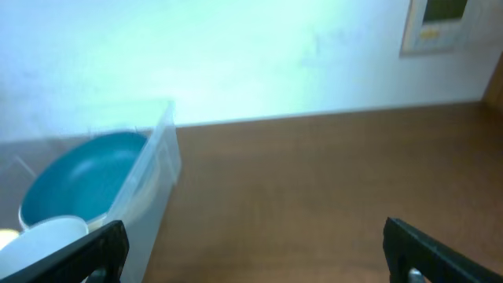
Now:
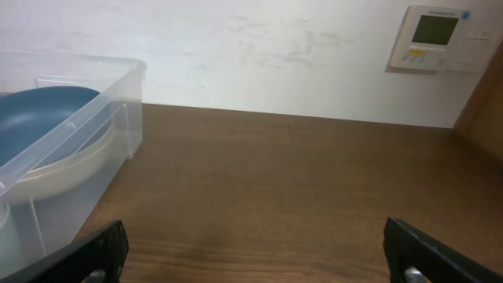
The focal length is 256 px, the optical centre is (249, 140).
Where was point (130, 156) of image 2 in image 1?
[175, 182]
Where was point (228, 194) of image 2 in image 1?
[265, 206]
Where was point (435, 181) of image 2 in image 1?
[462, 163]
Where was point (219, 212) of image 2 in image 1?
[260, 224]
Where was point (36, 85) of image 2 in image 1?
[88, 131]
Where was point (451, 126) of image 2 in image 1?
[479, 99]
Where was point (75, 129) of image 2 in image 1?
[136, 182]
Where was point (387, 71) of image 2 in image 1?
[401, 57]
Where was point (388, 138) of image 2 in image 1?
[411, 123]
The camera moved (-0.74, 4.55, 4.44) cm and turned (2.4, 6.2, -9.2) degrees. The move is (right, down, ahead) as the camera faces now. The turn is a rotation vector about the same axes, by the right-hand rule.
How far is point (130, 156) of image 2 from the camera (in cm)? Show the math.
Match in image 1: (175, 182)
Lens distortion: small
Without the rotation = (175, 182) rotated by (-2.4, -6.2, 9.2) degrees = (136, 180)
Parallax in y = 180 - 156 = 24 px
Pixels from centre = 180 - 140 = 40 px
Depth = (focal length * move down - pixels from centre * move ahead) / parallax = (256 * 4.55 - 40 * 4.44) / 24 = (1164.8 - 177.6) / 24 = 987.2 / 24 = 41.1 cm
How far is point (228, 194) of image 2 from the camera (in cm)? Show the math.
Match in image 1: (265, 206)
Lens distortion: small
Without the rotation = (265, 206) rotated by (-2.4, -6.2, 9.2) degrees = (226, 217)
Parallax in y = 217 - 194 = 23 px
Pixels from centre = 217 - 140 = 77 px
Depth = (focal length * move down - pixels from centre * move ahead) / parallax = (256 * 4.55 - 77 * 4.44) / 23 = (1164.8 - 341.88) / 23 = 822.92 / 23 = 35.8 cm
